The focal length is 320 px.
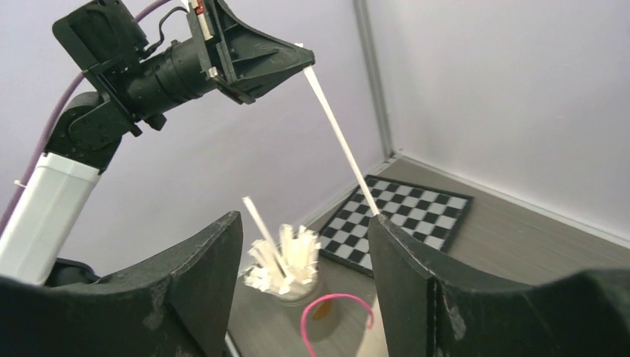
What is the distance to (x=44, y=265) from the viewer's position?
14.45 inches

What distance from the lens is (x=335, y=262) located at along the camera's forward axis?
797mm

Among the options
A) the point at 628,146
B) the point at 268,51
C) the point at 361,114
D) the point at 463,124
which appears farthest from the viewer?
the point at 361,114

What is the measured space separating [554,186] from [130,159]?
0.923m

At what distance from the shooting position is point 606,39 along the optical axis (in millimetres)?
499

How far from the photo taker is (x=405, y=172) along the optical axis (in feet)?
3.237

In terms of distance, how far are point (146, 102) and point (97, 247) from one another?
537 millimetres

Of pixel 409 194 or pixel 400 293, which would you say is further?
pixel 409 194

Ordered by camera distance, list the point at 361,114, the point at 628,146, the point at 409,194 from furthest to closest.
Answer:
the point at 361,114 → the point at 409,194 → the point at 628,146

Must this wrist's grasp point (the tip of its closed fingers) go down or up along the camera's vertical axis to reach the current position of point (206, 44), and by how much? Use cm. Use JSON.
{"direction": "up", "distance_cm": 15.3}

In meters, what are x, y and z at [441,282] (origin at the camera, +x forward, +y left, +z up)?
(0.072, -0.029, -0.022)

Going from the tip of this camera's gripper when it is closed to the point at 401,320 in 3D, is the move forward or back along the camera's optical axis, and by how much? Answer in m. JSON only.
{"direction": "back", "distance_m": 0.051}

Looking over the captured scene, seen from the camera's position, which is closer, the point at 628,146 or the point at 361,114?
the point at 628,146

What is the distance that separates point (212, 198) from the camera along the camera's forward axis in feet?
2.721

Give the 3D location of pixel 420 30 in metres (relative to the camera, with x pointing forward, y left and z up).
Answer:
(0.758, -0.261, 0.360)

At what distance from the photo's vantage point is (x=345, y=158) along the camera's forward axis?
3.365ft

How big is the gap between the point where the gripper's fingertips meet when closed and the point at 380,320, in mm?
323

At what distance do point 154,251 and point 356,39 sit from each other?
771 mm

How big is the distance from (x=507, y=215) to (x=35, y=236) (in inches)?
34.11

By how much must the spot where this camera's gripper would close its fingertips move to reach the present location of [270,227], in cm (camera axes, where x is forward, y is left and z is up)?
(81.7, 11.8, -11.6)

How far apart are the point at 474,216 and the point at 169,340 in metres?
0.827

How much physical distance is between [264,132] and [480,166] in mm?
568

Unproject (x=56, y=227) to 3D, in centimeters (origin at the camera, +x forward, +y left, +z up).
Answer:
(35.7, 28.6, -5.0)

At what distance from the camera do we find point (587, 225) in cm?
67.0

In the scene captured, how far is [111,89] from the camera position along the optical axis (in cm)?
32.8

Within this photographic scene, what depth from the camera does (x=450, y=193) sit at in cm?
83.5

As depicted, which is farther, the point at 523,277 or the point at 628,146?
the point at 523,277
